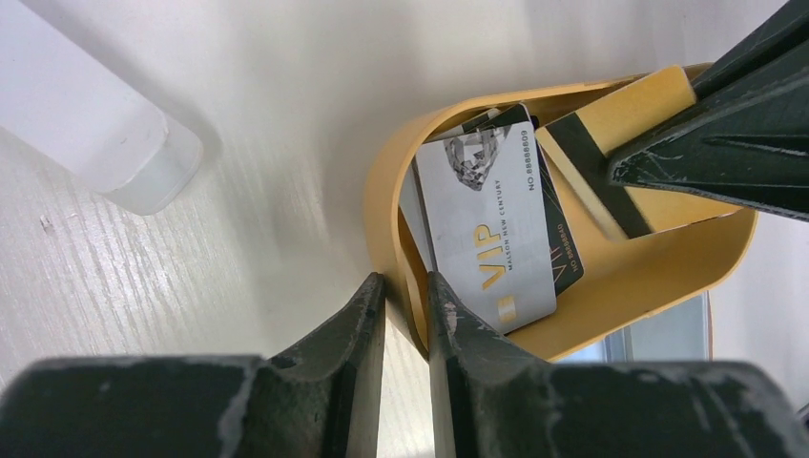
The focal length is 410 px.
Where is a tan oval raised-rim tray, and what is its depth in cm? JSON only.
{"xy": [653, 271], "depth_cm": 20.5}
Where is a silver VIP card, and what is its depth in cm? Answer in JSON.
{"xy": [479, 167], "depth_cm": 15.8}
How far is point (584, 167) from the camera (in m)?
0.174
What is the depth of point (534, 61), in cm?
18.7
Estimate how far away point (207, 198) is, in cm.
14.2
